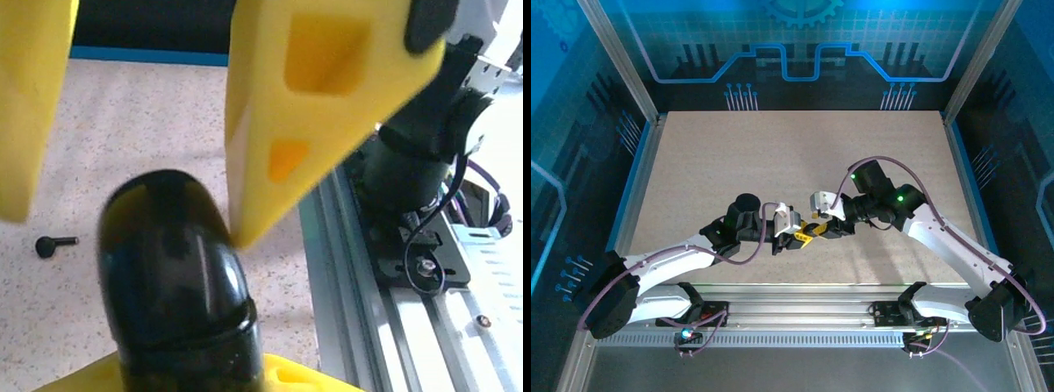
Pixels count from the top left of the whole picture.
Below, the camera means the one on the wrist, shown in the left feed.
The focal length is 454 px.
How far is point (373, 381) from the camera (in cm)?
28.3
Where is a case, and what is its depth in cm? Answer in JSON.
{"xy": [166, 274], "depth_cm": 5.4}
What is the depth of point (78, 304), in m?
0.319
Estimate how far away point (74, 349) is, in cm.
29.4
